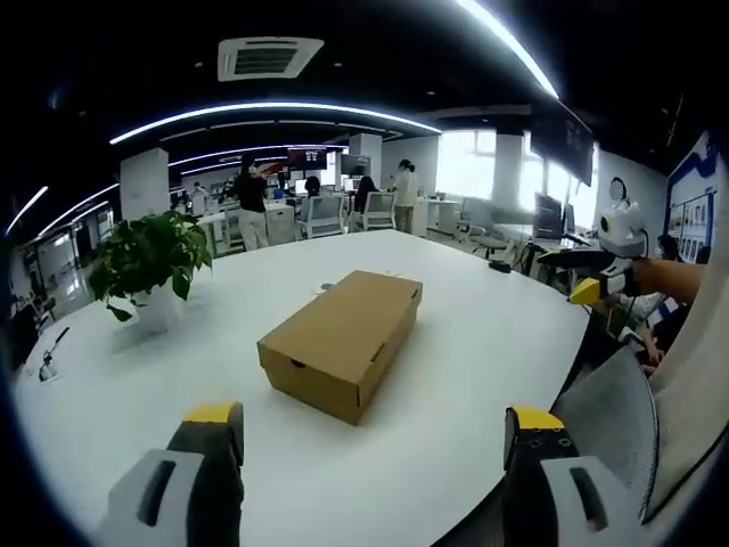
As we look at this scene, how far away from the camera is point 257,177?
2.214m

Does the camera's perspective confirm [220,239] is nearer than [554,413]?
No

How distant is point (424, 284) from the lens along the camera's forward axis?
705mm

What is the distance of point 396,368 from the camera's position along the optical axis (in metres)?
0.391

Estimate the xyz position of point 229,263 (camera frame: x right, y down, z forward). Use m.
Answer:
(-0.602, -0.136, 0.851)

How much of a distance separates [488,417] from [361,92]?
4.774 metres

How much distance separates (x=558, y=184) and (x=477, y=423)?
14.925ft

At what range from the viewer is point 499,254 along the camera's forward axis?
2816mm

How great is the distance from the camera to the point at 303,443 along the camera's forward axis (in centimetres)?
25.5

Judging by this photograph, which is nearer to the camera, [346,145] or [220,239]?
[220,239]

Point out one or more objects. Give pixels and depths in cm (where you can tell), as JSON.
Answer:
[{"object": "plant", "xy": [148, 260]}, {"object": "white table", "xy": [478, 332], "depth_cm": 48.6}, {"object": "brown cardboard box", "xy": [342, 339], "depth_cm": 31.4}]

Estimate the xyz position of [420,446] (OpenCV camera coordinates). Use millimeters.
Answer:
(57, 190, 260)

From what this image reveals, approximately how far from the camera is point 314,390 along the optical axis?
11.15 inches

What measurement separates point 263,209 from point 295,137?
4273mm

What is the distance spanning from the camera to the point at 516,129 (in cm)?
320.8

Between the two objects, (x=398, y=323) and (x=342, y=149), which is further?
(x=342, y=149)

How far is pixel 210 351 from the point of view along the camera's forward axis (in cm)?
39.2

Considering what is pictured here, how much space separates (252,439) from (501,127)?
18.007 feet
